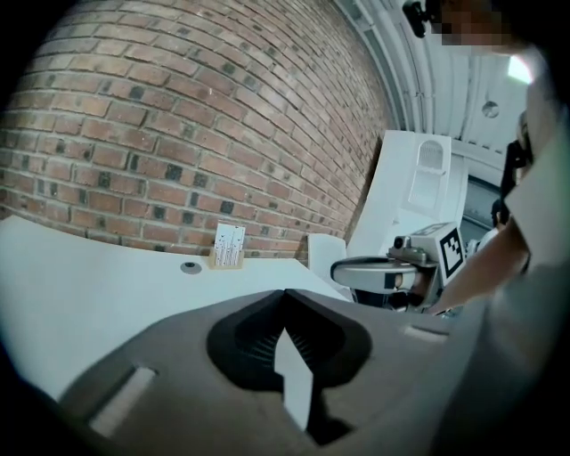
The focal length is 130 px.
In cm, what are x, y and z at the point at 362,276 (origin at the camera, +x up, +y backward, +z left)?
(-5.6, -13.3, -8.6)

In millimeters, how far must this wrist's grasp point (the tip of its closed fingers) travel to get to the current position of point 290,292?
9

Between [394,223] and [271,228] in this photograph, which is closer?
[271,228]

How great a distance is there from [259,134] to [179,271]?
1.545 feet

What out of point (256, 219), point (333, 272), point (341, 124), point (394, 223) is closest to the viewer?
point (333, 272)

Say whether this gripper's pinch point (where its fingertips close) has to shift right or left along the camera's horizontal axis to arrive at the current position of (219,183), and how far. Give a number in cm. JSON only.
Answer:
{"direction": "left", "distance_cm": 20.6}

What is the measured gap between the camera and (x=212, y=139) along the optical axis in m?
0.314

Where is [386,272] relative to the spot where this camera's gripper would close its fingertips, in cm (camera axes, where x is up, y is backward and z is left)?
(0.2, -1.4, -10.6)

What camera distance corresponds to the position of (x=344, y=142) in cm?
66.1

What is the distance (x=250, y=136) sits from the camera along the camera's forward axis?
1.234 feet

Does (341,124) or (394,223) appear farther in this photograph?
(394,223)

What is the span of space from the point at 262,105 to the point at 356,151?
2.312ft

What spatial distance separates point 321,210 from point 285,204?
27.2 centimetres

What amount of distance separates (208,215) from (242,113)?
13.26 inches

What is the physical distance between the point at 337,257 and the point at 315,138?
722mm

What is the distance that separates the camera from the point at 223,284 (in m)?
0.320

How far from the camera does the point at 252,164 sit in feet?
1.365

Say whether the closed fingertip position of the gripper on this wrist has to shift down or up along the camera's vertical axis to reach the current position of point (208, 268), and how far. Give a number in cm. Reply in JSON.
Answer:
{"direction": "down", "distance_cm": 7.0}

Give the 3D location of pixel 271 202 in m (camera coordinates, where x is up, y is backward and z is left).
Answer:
(0.093, -0.518, 0.053)

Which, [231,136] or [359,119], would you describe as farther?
[359,119]

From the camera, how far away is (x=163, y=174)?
0.270 metres

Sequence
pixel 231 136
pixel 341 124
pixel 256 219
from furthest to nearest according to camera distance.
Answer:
1. pixel 341 124
2. pixel 256 219
3. pixel 231 136

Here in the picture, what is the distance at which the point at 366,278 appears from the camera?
0.429 ft

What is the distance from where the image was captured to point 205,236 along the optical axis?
1.323 ft

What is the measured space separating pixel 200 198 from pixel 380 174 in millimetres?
1181

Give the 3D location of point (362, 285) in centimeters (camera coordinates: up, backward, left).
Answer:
(-6.7, -13.2, -8.7)

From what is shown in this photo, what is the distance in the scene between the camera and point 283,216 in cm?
58.4
